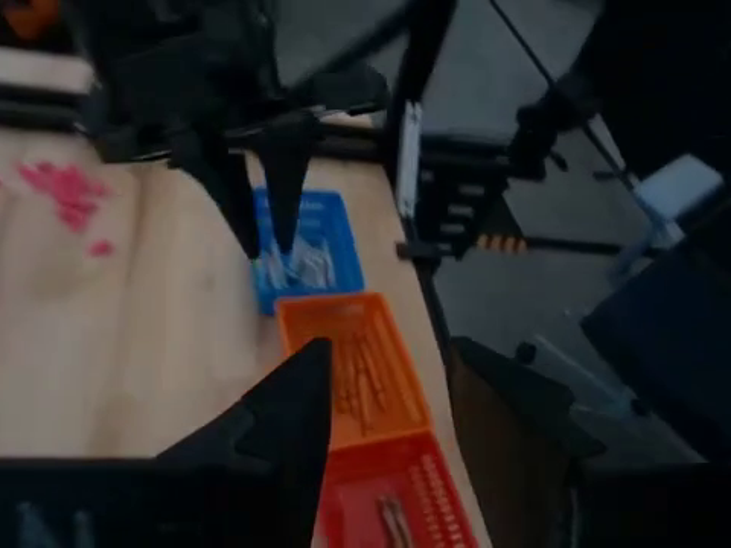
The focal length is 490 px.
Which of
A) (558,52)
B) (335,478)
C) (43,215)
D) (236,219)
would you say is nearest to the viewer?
(236,219)

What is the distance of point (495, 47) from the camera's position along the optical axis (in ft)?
10.373

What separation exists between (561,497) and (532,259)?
6.644ft

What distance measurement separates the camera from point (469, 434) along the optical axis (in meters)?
0.095

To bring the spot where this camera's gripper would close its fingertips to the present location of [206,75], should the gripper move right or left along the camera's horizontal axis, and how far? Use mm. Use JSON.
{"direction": "left", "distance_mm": 84}

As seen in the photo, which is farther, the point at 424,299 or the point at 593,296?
the point at 593,296

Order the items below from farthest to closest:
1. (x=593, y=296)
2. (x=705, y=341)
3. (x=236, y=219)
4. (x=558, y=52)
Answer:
(x=558, y=52) > (x=593, y=296) > (x=705, y=341) > (x=236, y=219)

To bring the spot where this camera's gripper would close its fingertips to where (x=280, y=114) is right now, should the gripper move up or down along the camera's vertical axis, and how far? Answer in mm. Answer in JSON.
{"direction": "up", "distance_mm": 113}

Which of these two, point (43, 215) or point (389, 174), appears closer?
point (43, 215)

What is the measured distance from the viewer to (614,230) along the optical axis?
88.74 inches

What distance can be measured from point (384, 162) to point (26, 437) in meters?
0.546

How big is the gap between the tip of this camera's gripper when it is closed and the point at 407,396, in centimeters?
35.7

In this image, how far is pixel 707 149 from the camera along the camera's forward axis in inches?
82.77

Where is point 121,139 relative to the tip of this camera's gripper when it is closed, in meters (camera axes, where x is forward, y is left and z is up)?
(0.185, 0.155, 0.102)

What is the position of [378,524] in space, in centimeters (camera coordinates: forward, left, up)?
(40.9, -1.1, -21.0)

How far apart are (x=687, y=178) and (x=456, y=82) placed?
190.0 cm

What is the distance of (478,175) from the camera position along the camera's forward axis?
77.5 cm

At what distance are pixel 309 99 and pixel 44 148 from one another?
482 mm

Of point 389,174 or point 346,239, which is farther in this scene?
point 389,174

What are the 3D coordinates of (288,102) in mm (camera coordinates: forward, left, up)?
(285, 45, 99)

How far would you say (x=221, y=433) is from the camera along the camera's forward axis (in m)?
0.063

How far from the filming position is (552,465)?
0.065 metres

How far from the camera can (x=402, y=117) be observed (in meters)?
0.677

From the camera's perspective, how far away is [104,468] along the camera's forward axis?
0.112 ft

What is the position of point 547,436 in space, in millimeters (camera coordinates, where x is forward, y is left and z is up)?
(66, -24, -22)

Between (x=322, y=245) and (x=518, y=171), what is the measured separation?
386 millimetres

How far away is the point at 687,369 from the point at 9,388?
1.168 meters
